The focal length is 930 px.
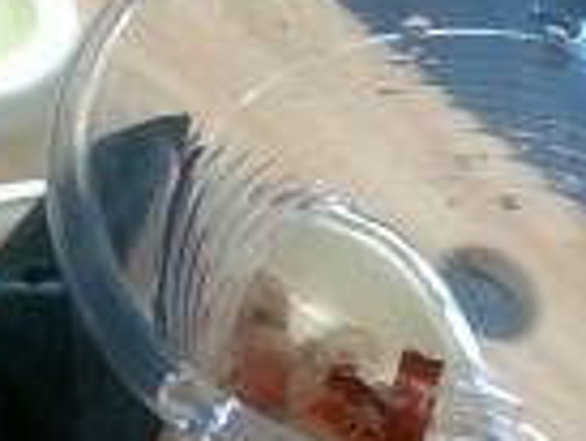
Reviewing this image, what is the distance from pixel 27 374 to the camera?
0.07m

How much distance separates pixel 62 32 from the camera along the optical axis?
0.753ft

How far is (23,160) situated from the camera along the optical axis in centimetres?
23.4

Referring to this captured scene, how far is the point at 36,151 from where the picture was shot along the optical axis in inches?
9.25

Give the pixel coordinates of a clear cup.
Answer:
[511, 254]
